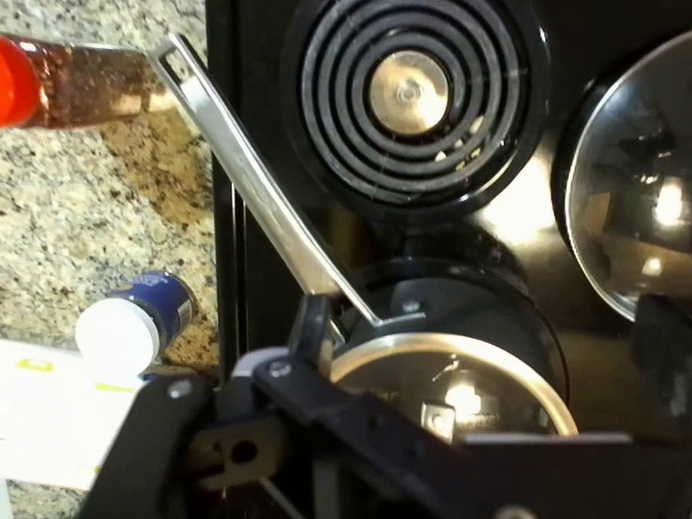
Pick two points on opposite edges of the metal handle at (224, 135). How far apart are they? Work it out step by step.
Actual span ≈ 15.8 cm
Endpoints: (161, 45), (336, 295)
Span in pixels = √((336 − 161)² + (295 − 45)²) = 305 px
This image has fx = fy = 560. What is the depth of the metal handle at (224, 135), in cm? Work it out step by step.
Depth = focal length × actual span / span in pixels = 560 × 15.8 / 305 = 29.0 cm
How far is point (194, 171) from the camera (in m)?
0.483
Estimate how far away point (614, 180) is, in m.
0.402
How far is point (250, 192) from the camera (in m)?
0.301
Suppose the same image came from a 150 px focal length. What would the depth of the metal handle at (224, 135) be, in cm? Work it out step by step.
Depth = focal length × actual span / span in pixels = 150 × 15.8 / 305 = 7.8 cm
